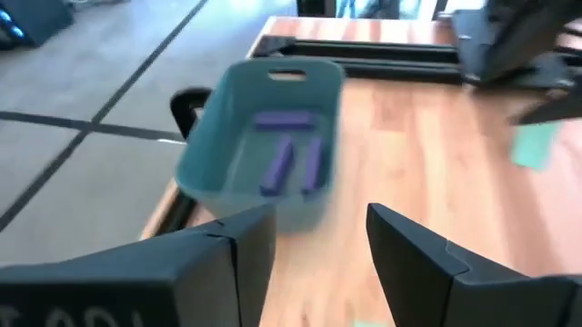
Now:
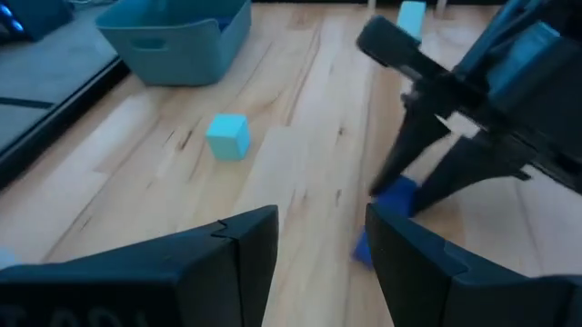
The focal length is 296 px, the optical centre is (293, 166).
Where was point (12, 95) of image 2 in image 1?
[17, 110]
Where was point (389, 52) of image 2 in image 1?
moved
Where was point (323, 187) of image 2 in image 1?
out of view
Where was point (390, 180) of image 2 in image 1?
out of view
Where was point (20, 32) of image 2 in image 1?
[21, 38]
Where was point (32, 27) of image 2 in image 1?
[32, 32]
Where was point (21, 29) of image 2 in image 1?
[21, 35]
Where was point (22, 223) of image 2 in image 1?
out of view
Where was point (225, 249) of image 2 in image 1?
on the gripper
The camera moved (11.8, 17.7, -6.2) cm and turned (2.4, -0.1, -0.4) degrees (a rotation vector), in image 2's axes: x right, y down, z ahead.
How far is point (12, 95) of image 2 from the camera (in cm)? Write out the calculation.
Match in image 1: (17, 110)
Lens distortion: small
Without the rotation = (17, 110) rotated by (-2.4, 0.1, 0.4) degrees = (20, 121)
Disparity in y = 121 - 95 = 26 px
Pixels from centre = 121 - 166 = -45 px
Depth = (focal length * move down - pixels from centre * move ahead) / disparity = (296 * 17.7 - (-45) * (-6.2)) / 26 = (5239.2 - 279) / 26 = 4960.2 / 26 = 190.8 cm
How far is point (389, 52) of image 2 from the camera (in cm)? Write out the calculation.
Match in image 1: it moved, so can't triangulate
Estimated depth: about 18.7 cm
